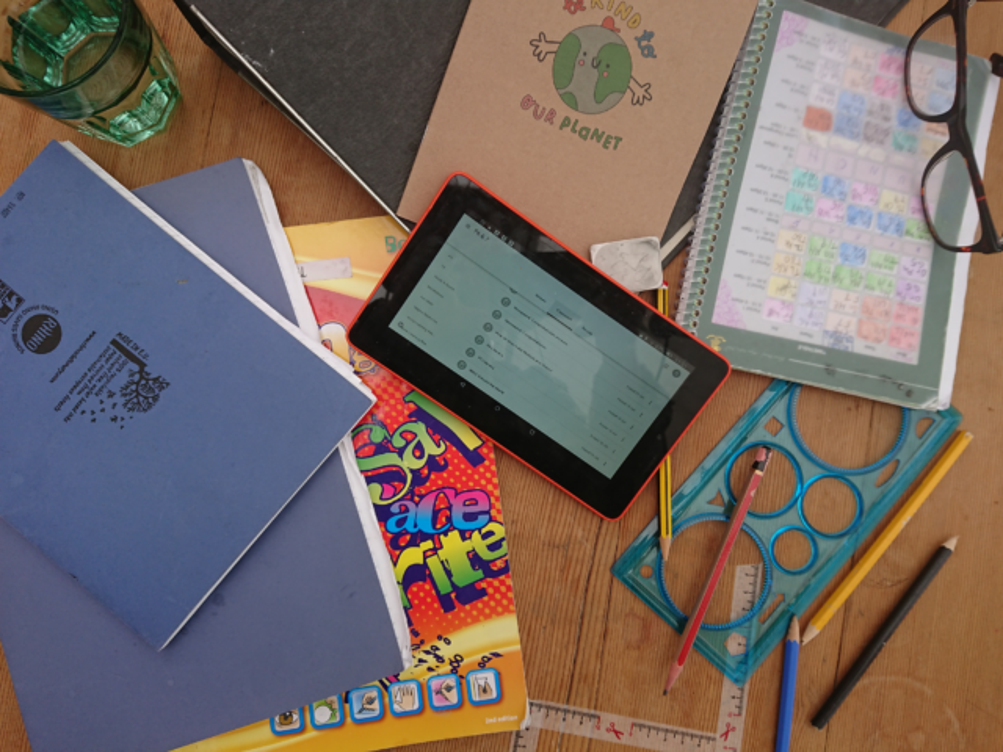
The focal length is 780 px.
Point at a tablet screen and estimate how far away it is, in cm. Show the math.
Pixel: (538, 348)
Edges: (428, 270), (651, 423)
Size in pixels = √((651 - 428)² + (423 - 270)²) = 270 px
Real size ≈ 15.3 cm
Distance from the camera = focal length × real size / size in pixels = 780 × 15.3 / 270 = 44.2 cm
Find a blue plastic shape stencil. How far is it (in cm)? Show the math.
Pixel: (779, 522)
Edges: (660, 616), (955, 409)
Size in pixels = √((955 - 660)² + (616 - 409)²) = 360 px
Real size ≈ 21.5 cm
Distance from the camera = focal length × real size / size in pixels = 780 × 21.5 / 360 = 46.6 cm
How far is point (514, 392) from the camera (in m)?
0.45
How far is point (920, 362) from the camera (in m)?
0.46
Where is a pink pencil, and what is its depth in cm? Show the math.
Pixel: (718, 566)
Edges: (665, 691), (765, 447)
Size in pixels = √((765 - 665)² + (691 - 447)²) = 264 px
Real size ≈ 15.3 cm
Distance from the camera = focal length × real size / size in pixels = 780 × 15.3 / 264 = 45.2 cm
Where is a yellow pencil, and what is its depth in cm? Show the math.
Pixel: (665, 467)
Edges: (665, 289), (665, 558)
Size in pixels = 558 - 289 = 269 px
Real size ≈ 15.8 cm
Distance from the camera = focal length × real size / size in pixels = 780 × 15.8 / 269 = 45.8 cm
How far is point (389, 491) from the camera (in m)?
0.46
